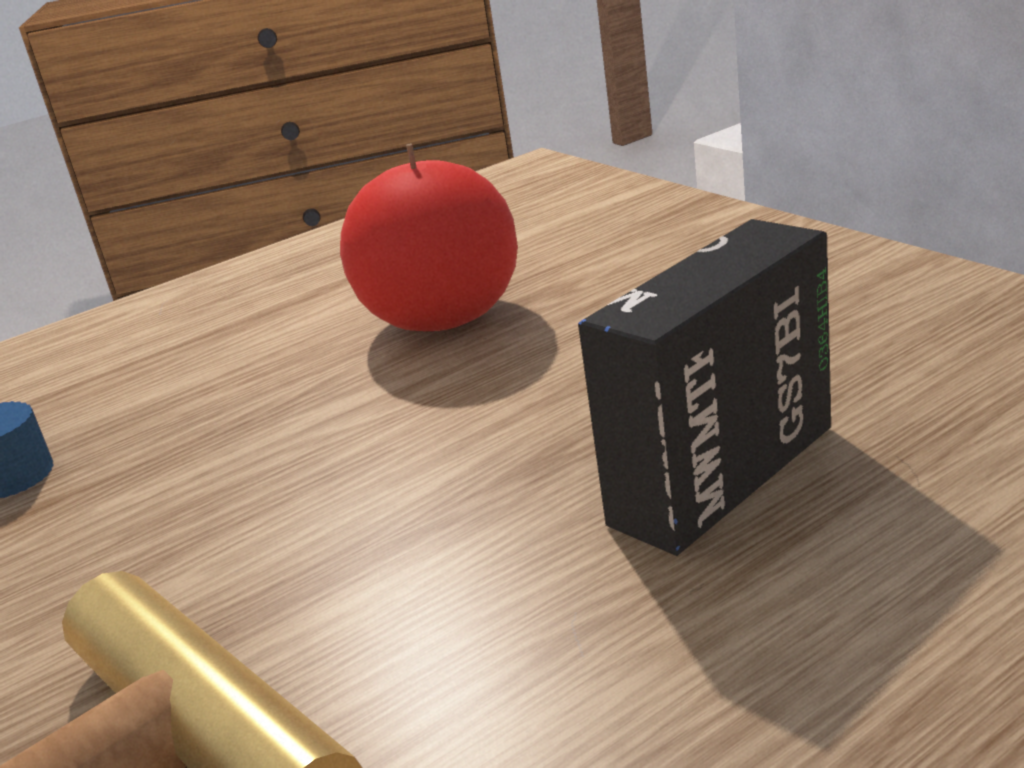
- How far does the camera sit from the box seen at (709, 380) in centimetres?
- Depth: 32.5 centimetres.
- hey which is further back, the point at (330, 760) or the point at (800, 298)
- Looks like the point at (800, 298).
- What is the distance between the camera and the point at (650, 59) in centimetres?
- Somewhere near 377.6 centimetres.
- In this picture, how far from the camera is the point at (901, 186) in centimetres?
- Approximately 73.0 centimetres.
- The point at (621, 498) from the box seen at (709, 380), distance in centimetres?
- Just about 4.6 centimetres.
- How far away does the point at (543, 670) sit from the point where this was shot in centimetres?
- Depth: 30.3 centimetres.
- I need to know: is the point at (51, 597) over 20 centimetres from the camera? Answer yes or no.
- Yes.
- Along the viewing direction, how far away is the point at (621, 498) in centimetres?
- Looks like 34.3 centimetres.
